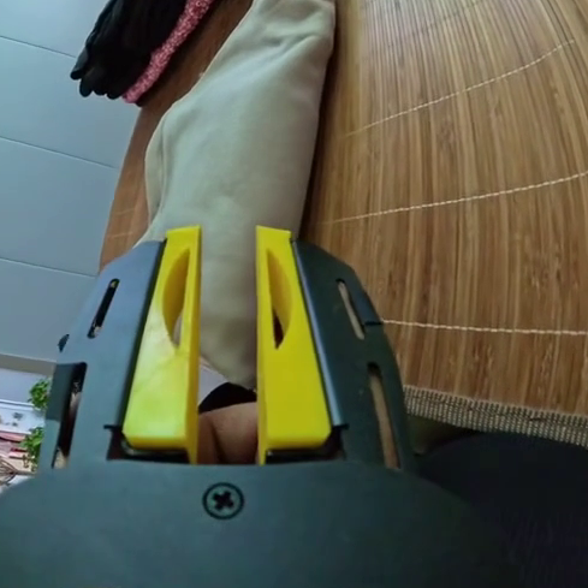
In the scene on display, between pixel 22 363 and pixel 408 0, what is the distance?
1536 mm

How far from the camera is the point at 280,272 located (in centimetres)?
9.8

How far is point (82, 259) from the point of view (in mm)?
1199

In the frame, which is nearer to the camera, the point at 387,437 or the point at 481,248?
the point at 387,437

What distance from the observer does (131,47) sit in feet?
1.880

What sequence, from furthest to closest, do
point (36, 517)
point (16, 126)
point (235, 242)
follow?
point (16, 126), point (235, 242), point (36, 517)

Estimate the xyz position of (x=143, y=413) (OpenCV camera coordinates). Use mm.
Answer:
(-30, 26, 63)

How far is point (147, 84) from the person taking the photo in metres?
0.720

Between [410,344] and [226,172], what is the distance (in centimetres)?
15.5

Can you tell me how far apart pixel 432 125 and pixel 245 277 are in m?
0.144

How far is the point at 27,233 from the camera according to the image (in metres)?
1.034

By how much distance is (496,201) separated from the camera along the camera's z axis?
5.63 inches

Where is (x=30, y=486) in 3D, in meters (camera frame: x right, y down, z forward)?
(-0.043, 0.036, 0.042)

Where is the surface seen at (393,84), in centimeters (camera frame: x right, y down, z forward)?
(7.2, -13.5, 19.4)

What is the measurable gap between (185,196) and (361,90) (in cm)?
15.3

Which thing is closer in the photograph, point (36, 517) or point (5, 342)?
point (36, 517)

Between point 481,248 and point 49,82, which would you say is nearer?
point 481,248

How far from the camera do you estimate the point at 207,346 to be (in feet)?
0.685

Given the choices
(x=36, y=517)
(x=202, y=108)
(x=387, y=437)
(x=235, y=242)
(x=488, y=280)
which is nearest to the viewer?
(x=36, y=517)

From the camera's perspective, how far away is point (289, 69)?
8.36 inches

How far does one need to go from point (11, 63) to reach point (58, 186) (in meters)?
0.641

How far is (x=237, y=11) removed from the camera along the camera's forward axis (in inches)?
16.75

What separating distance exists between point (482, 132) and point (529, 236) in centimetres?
5.9
